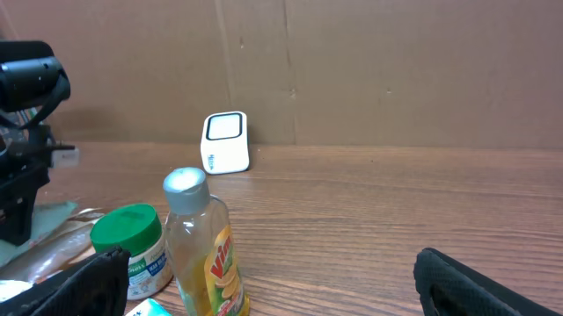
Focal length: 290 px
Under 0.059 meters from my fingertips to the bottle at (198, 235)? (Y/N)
N
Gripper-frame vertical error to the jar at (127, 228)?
down: 0.116 meters
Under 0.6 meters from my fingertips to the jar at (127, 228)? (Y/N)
Y
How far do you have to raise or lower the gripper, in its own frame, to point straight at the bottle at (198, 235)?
down: 0.070 meters
